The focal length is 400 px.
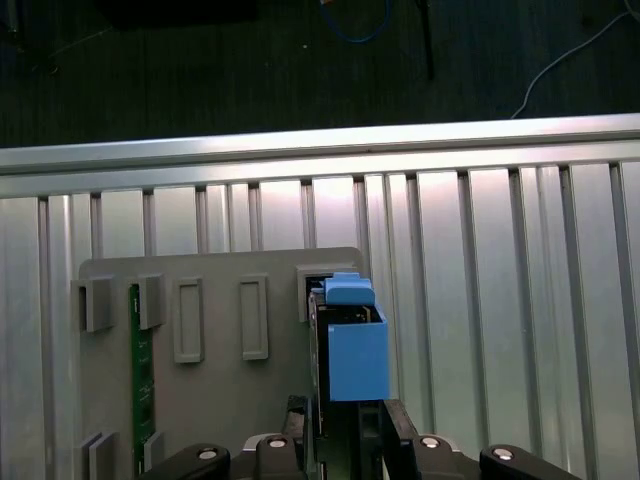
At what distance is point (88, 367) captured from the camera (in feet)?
0.923

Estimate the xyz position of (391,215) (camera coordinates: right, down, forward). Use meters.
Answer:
(0.054, -0.022, 0.299)

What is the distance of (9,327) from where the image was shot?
0.288m

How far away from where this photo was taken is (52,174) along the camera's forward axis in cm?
29.5

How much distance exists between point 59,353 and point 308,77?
3.390 ft

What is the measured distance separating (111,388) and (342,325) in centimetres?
22.6

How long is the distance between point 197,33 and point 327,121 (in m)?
0.458

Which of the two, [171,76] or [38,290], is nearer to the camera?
[38,290]

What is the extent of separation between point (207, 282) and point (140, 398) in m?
0.088

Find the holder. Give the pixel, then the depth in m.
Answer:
(221,401), 0.281 m

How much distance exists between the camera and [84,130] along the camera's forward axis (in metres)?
1.117

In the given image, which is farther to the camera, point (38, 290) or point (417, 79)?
point (417, 79)

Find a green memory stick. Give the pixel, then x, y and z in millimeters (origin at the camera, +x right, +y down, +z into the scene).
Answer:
(143,371), at (-121, 86, 268)

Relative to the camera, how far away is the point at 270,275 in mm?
286

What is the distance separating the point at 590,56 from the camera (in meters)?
1.169

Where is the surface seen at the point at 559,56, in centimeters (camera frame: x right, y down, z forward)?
(71.3, -56.2, 116.6)

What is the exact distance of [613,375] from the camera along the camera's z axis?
29.6 centimetres

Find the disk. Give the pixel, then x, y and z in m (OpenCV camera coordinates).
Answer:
[345,350], at (0.009, 0.036, 0.135)

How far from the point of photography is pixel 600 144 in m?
0.304
